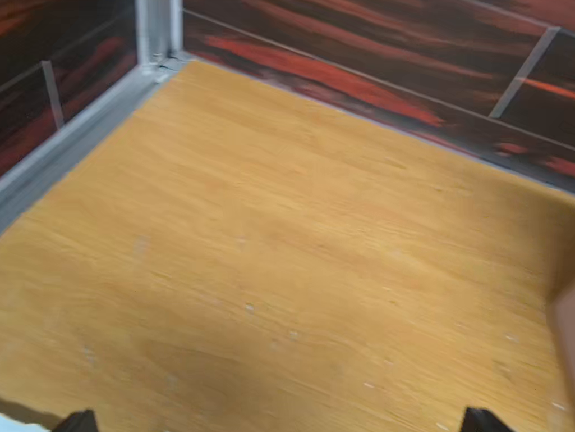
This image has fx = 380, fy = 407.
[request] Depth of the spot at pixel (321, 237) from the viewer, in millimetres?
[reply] 362 mm
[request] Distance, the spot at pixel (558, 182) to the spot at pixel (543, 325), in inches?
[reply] 9.3 in
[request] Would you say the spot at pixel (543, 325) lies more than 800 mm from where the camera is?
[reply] No
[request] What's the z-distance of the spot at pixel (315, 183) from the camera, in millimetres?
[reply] 410 mm
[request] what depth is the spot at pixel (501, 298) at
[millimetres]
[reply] 361 mm
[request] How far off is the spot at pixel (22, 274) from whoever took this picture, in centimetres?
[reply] 27.3 cm
